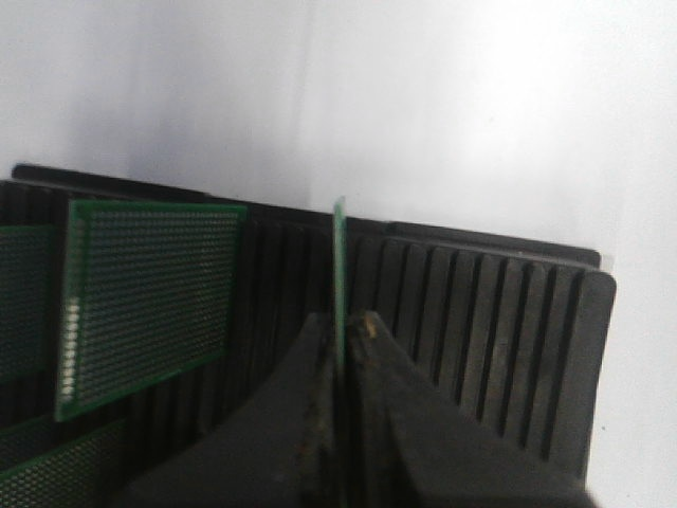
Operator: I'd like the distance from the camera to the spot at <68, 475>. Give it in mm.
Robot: 193 mm
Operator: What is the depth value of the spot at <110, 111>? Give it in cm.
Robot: 25.0 cm
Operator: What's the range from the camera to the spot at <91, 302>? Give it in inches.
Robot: 5.8 in
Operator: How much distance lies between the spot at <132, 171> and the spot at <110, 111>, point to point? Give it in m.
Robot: 0.031 m
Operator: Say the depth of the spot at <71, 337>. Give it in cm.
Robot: 14.4 cm
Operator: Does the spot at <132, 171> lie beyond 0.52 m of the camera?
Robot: no
